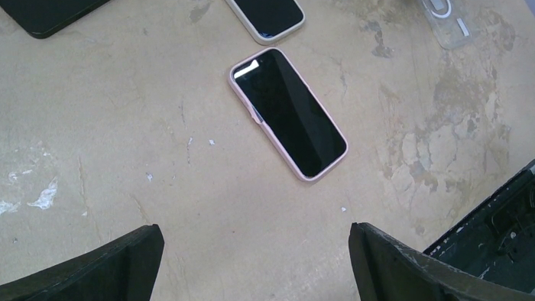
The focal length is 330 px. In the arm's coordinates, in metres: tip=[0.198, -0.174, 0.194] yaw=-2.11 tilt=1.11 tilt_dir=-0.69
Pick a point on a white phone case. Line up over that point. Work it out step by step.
White phone case: at (265, 41)
Where the gripper would land: (208, 245)
Offset right in the image: about 0.052 m
Offset up in the image: about 0.233 m
Image right, in the arm's axes = (cos(yaw), sin(yaw)) = (cos(-2.11), sin(-2.11)) = (-0.513, -0.858)
Image up, in the arm's axes = (-sin(yaw), cos(yaw)) = (0.858, -0.513)
Move = offset right * image right + offset up * image up = 0.052 * (-0.513, -0.858) + 0.233 * (0.858, -0.513) = (0.173, -0.164) m
Goal = tip + move = (0.198, -0.174) + (0.173, -0.164) = (0.371, -0.338) m
Length of the move = sqrt(0.173^2 + (-0.164)^2) = 0.238 m
Lined up already (within 0.02 m)? 0.238 >= 0.02, so no
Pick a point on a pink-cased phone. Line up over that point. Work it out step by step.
Pink-cased phone: at (265, 127)
Where the gripper would land: (208, 245)
Offset right in the image: about 0.053 m
Offset up in the image: about 0.125 m
Image right, in the arm's axes = (cos(yaw), sin(yaw)) = (cos(-2.11), sin(-2.11)) = (-0.513, -0.858)
Image up, in the arm's axes = (-sin(yaw), cos(yaw)) = (0.858, -0.513)
Move = offset right * image right + offset up * image up = 0.053 * (-0.513, -0.858) + 0.125 * (0.858, -0.513) = (0.080, -0.110) m
Goal = tip + move = (0.198, -0.174) + (0.080, -0.110) = (0.278, -0.284) m
Length of the move = sqrt(0.080^2 + (-0.110)^2) = 0.136 m
Lined up already (within 0.02 m)? 0.136 >= 0.02, so no
